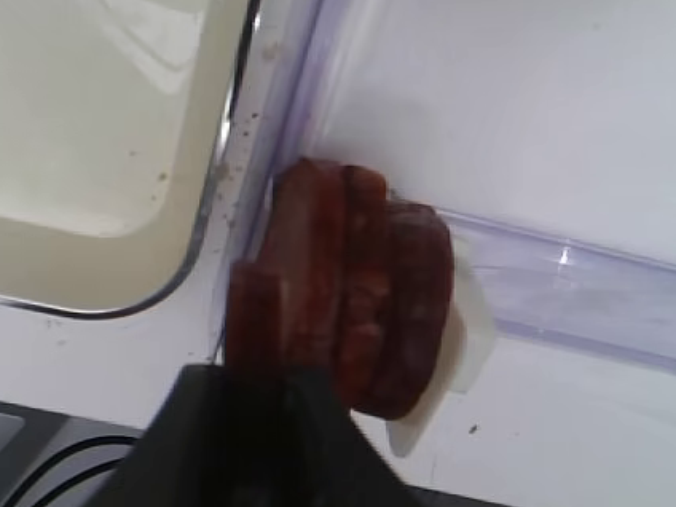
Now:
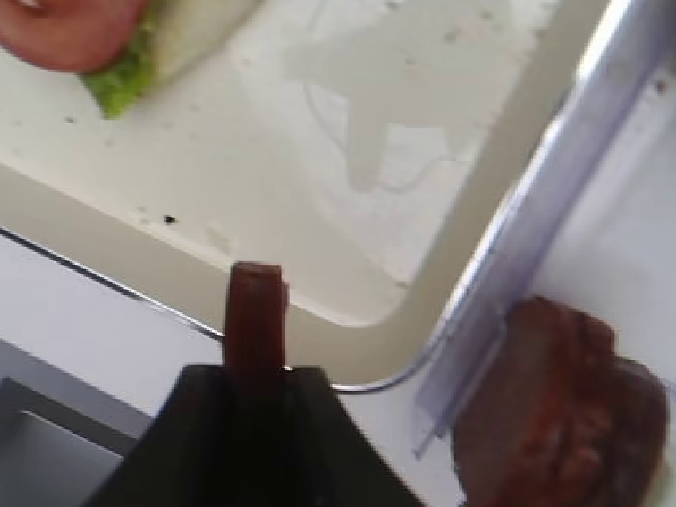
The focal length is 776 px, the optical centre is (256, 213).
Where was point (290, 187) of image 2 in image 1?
out of view
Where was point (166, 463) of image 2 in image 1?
on the gripper
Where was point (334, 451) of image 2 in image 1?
on the gripper
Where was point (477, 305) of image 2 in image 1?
[248, 179]
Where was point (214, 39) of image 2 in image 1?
out of view
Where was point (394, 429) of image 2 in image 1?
[201, 332]
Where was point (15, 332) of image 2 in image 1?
out of view
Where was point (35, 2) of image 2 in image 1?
out of view
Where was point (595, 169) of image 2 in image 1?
out of view
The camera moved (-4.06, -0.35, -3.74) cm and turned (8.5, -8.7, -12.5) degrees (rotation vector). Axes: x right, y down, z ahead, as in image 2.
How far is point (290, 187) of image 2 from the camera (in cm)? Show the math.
Same point in image 1: out of view, so can't triangulate
Depth by eye: about 24.8 cm
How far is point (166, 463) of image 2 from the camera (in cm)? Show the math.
Same point in image 1: it moves with the camera, so can't triangulate
Depth by eye: about 8.8 cm
